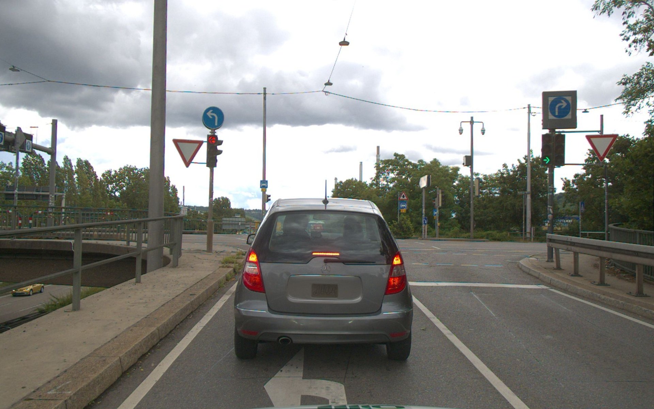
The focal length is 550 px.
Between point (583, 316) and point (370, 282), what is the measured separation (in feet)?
14.7

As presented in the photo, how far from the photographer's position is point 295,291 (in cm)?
519

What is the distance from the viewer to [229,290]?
942cm

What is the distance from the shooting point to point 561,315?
8053 millimetres

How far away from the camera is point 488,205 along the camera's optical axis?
171 ft

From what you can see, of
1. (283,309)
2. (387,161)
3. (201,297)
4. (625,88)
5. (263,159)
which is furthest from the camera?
(387,161)

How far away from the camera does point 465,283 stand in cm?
1125

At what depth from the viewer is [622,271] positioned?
12579mm

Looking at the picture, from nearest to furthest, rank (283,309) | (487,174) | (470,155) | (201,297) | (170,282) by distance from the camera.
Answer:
(283,309)
(201,297)
(170,282)
(470,155)
(487,174)

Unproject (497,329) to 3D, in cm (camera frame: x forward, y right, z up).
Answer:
(697, 209, -155)

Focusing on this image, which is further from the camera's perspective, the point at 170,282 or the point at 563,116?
the point at 563,116

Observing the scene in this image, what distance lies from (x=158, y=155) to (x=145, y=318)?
576 cm

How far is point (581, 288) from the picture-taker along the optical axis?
33.6 feet

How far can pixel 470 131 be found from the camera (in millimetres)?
29631

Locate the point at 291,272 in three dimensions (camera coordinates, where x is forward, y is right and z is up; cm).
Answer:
(505, -37, -62)

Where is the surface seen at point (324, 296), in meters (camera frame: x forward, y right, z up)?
(5.19, -0.07, -0.86)

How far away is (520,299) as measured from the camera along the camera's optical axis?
9351 mm

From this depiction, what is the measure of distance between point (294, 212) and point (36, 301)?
182 ft

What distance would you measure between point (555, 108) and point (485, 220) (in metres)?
36.3

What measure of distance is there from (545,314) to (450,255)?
10.3 m

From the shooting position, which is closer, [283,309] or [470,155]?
[283,309]

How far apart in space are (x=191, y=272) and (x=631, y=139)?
13953mm

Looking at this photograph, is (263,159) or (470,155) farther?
(263,159)
